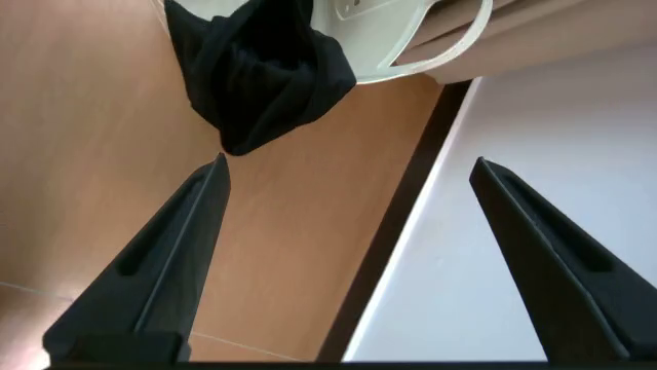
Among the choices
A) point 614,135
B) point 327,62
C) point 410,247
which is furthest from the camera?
point 410,247

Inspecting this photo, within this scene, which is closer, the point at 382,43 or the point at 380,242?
the point at 382,43

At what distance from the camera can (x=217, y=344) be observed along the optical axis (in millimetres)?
638

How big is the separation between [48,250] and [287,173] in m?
0.427

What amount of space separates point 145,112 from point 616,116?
0.735m

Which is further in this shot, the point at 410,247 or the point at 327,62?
the point at 410,247

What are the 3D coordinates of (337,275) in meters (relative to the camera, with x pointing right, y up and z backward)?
(0.020, -0.201, -0.736)

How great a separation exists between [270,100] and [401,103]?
50.3cm

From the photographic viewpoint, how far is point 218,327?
0.641m

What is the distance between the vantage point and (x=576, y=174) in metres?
0.465

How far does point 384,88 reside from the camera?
0.768 m

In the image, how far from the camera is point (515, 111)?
23.86 inches

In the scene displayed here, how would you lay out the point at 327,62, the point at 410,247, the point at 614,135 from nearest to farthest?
the point at 327,62, the point at 614,135, the point at 410,247

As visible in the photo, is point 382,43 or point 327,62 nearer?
point 327,62

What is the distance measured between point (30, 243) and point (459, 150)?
785mm

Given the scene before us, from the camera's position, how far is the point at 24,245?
20.74 inches

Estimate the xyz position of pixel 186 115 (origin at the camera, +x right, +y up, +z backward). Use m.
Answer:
(-0.263, 0.128, -0.614)

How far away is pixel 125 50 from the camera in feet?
1.884

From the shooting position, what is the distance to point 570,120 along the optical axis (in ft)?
1.670

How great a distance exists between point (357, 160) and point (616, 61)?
1.517 ft

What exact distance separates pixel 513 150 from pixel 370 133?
0.973 ft

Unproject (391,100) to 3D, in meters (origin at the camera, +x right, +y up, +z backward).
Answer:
(0.147, 0.196, -0.772)

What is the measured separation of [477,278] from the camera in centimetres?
52.1
